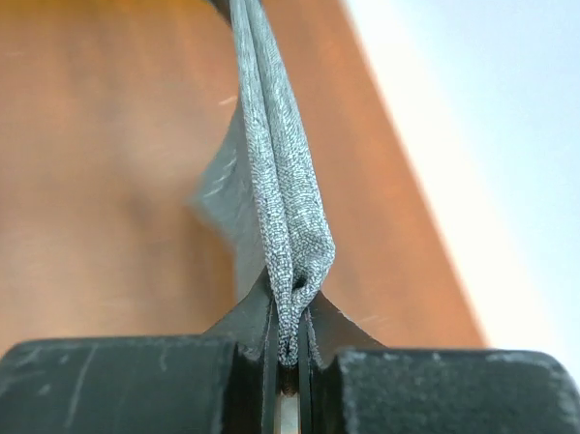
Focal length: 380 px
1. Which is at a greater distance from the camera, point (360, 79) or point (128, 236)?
Point (360, 79).
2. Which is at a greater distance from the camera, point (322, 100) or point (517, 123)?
Point (322, 100).
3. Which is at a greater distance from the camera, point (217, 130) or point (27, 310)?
Point (217, 130).
